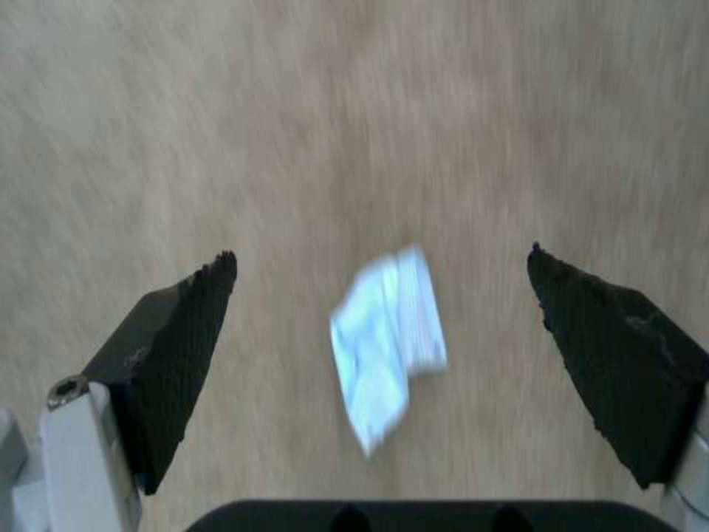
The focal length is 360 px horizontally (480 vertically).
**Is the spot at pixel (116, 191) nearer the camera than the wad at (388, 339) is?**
No

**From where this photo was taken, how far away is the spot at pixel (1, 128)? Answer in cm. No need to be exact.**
35 centimetres

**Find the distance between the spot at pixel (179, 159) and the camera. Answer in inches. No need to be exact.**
13 inches

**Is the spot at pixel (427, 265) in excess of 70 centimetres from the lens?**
No

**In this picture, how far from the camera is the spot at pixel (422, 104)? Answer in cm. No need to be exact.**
34 centimetres

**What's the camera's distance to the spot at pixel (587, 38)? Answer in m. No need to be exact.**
0.35 metres

